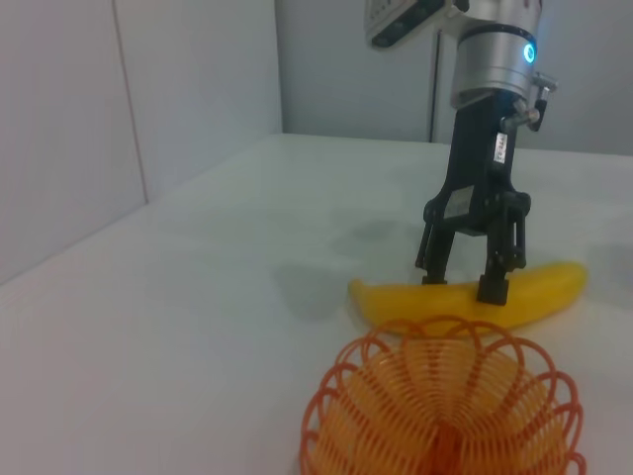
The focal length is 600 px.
[request] Is the camera more than 10 cm away from the basket seen at [445, 416]? Return a boolean.
[reply] true
[request] The banana seen at [554, 287] or the point at [435, 457]: which one is nearer the camera? Answer in a sentence.
[reply] Comparing the banana seen at [554, 287] with the point at [435, 457], the nearer to the camera is the point at [435, 457].
[request] Tell me: the point at [405, 353] or the point at [343, 92], which is nearer the camera? Answer in a sentence.
[reply] In the comparison between the point at [405, 353] and the point at [343, 92], the closer to the camera is the point at [405, 353].
[request] What is the distance between the camera and the point at [378, 358]? Answer in a sentence.
[reply] Along the camera's viewing axis, the point at [378, 358] is 34.4 cm out.
[request] Report the depth value at the point at [27, 140]. Answer in a sentence.
[reply] Along the camera's viewing axis, the point at [27, 140] is 54.1 cm out.
[request] In this picture, how far from the camera is the point at [69, 266]? Tell me briefly.
[reply] The point at [69, 266] is at a depth of 56.4 cm.
[request] The banana seen at [554, 287] and the basket seen at [445, 416]: distance? Answer in a sentence.
[reply] distance from the banana seen at [554, 287] to the basket seen at [445, 416] is roughly 16.3 cm
[request] How much is the distance from the point at [378, 358] to the point at [343, 92]? Answer in a sentence.
[reply] Taking depth into account, the point at [378, 358] and the point at [343, 92] are 68.0 cm apart.
